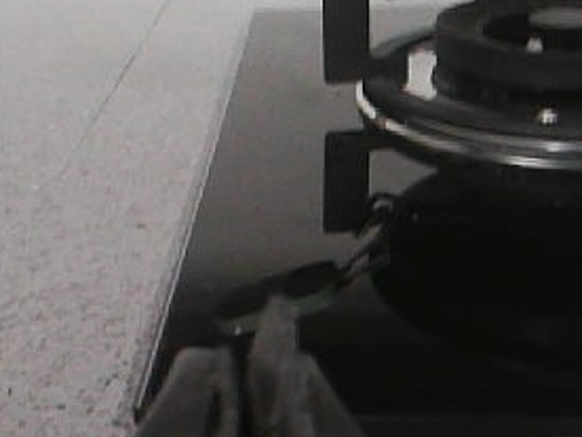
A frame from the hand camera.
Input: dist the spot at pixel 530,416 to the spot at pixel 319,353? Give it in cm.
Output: About 5.8cm.
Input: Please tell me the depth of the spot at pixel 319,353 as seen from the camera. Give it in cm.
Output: About 28.0cm from the camera.
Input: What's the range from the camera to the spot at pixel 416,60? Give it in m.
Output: Looks like 0.461m.
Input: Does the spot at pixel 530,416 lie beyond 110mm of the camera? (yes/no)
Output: yes
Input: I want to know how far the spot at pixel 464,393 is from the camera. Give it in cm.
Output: I'd estimate 26.2cm.
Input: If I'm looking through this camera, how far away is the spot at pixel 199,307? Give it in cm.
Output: 30.6cm.
